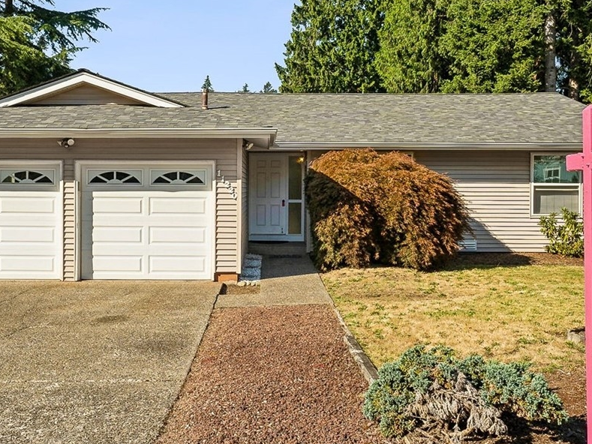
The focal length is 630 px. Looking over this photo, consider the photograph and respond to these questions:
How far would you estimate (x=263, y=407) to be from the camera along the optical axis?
16.3ft

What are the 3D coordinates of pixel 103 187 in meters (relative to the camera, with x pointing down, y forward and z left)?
(-0.63, 11.38, 3.54)

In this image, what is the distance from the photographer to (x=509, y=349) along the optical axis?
6.72 meters

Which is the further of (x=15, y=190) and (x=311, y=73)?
(x=311, y=73)

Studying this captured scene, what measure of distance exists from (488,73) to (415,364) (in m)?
20.6

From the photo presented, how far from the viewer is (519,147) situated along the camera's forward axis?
14076 mm

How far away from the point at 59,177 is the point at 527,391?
9.42 meters

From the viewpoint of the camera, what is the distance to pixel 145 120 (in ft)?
38.1

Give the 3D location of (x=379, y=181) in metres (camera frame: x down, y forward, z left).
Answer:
(-0.77, 12.11, -1.58)

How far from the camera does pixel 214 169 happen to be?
11.2 meters

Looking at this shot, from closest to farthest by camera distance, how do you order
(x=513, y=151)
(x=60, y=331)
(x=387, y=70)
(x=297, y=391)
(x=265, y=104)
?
(x=297, y=391), (x=60, y=331), (x=513, y=151), (x=265, y=104), (x=387, y=70)

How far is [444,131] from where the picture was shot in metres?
14.9

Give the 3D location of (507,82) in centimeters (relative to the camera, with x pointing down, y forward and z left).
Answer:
(-494, 2259, -747)

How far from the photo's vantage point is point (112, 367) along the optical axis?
627 cm

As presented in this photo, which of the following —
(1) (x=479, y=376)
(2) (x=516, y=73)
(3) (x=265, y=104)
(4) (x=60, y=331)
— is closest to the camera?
(1) (x=479, y=376)

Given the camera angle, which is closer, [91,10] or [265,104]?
[265,104]

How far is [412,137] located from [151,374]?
9.96m

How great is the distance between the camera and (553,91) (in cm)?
2256

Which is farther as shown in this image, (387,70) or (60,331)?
(387,70)

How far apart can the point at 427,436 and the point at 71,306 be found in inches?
261

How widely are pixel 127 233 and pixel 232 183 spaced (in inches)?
85.1

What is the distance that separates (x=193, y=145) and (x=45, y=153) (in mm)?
2709

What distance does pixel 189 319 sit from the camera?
27.7 feet
